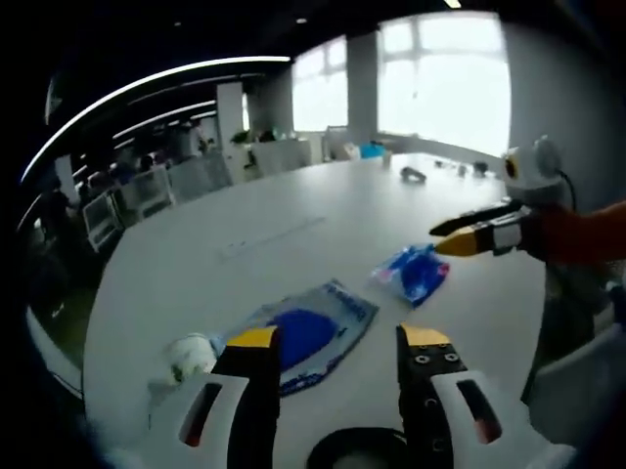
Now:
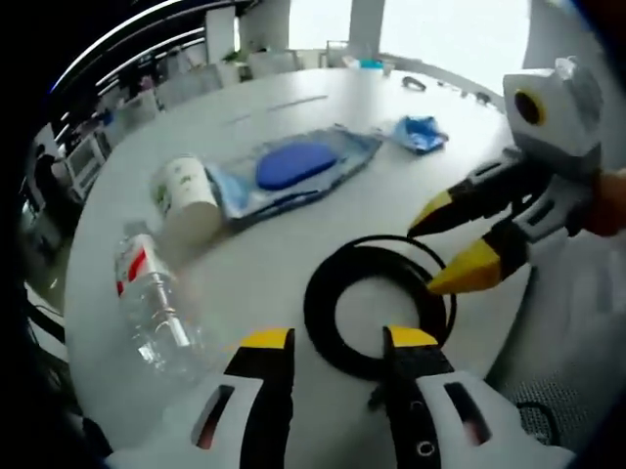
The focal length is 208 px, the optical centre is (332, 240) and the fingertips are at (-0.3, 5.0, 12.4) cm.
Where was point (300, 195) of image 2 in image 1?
[301, 381]
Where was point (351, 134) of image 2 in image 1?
[348, 298]
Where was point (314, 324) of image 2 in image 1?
out of view
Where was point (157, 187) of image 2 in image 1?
[171, 364]
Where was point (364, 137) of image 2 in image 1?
[360, 302]
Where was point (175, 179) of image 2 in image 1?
[186, 365]
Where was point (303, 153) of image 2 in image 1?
[302, 327]
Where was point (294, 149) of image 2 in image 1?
[294, 320]
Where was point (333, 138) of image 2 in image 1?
[330, 302]
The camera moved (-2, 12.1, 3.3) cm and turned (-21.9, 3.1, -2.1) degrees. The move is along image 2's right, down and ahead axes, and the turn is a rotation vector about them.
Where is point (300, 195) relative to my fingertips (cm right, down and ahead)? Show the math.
Same point in image 1: (301, 381)
Lens distortion: too large to triangulate
Estimated depth ≈ 20.7 cm
Right of the camera = (x - centre x) · depth / focal length = (300 - 332) · 20.7 / 208 = -3.2 cm
Down from the camera = (y - centre y) · depth / focal length = (195 - 240) · 20.7 / 208 = -4.5 cm
Offset = (right, down, depth) - fingertips = (-3.2, -4.5, 20.7) - (-0.3, 5.0, 12.4) = (-2.9, -9.5, 8.3) cm
Would closing now pinch that exact spot? no
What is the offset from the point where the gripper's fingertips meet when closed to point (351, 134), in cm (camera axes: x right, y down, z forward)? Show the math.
Same point in image 1: (348, 298)
Lens distortion: too large to triangulate
Estimated depth ≈ 27.1 cm
Right of the camera ≈ 2.7 cm
Down from the camera ≈ -15.4 cm
Offset = (right, down, depth) - fingertips = (2.7, -15.4, 27.1) - (-0.3, 5.0, 12.4) = (3.0, -20.4, 14.7) cm
Would closing now pinch that exact spot? no
